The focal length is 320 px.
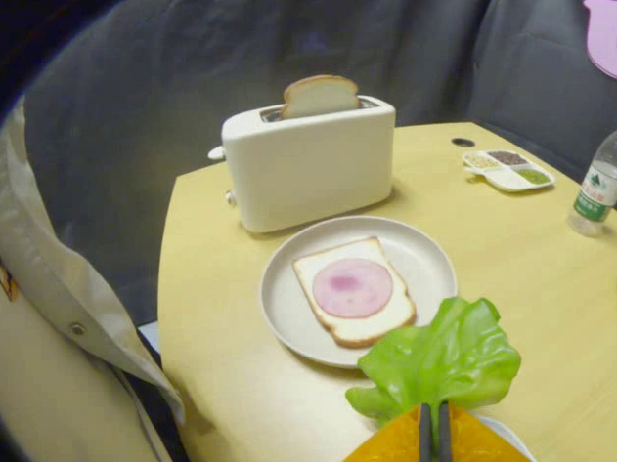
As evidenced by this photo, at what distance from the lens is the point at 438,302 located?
0.294 m

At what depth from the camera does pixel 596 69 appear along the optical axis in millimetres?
403

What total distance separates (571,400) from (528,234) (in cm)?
28.1

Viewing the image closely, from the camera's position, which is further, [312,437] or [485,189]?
[485,189]

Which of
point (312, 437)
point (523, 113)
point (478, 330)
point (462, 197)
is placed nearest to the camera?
point (478, 330)

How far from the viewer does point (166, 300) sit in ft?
1.278

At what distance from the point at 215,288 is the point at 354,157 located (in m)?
0.250

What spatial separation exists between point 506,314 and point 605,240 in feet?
0.879

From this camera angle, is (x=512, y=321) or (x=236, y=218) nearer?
(x=512, y=321)

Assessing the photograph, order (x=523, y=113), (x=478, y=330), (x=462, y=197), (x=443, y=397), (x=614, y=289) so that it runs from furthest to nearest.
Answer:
(x=523, y=113) > (x=462, y=197) > (x=614, y=289) > (x=478, y=330) > (x=443, y=397)

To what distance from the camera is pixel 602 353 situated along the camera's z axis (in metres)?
0.203

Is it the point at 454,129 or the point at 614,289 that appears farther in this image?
the point at 454,129

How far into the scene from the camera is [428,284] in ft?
1.036

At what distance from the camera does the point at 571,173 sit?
55.3cm

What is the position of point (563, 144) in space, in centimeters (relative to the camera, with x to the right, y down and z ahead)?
(56.2, -27.8, 56.3)

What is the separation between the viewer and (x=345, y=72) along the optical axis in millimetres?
807

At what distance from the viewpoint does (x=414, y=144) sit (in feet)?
2.187

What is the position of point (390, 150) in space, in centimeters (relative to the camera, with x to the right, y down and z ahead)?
(10.3, -12.8, 42.1)

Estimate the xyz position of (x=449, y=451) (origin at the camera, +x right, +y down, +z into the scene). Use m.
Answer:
(0.039, 0.084, 0.074)

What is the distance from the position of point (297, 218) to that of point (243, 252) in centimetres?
8.9

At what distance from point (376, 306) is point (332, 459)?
6.54 inches

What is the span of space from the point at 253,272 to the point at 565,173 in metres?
0.713

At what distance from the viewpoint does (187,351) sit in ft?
1.050
